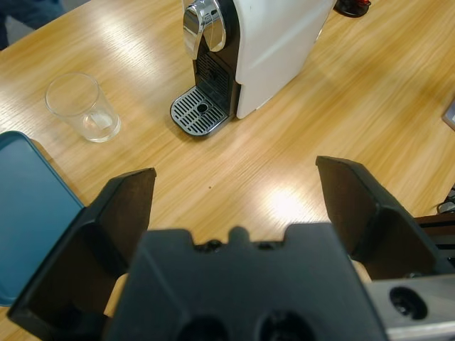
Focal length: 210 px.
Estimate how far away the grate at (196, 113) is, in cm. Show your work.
Real size ~ 8.4 cm
Opposite edges: (178, 98), (213, 129)
Apparent size = sqrt((213 - 178)**2 + (129 - 98)**2) = 47 px
Depth = focal length * real size / apparent size = 210 * 8.4 / 47 = 37.5 cm
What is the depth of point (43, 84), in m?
0.373
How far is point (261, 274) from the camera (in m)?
0.046
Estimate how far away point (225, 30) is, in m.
0.220
